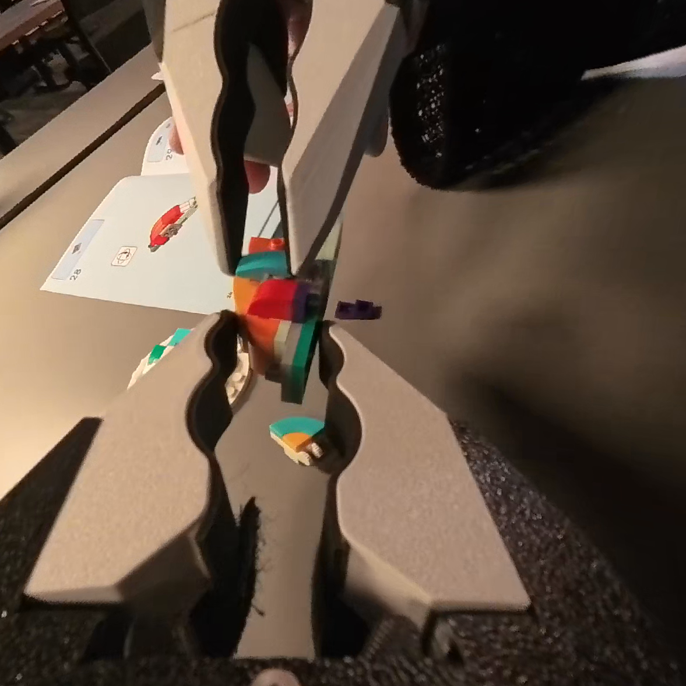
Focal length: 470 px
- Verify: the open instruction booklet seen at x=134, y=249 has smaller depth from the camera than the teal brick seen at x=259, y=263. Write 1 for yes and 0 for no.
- 0
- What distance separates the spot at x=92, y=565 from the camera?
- 6.0 cm
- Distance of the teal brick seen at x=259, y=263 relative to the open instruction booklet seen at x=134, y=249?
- 19.9 cm
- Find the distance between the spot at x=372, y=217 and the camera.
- 26.5 cm
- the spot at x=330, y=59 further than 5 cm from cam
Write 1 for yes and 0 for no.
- 1
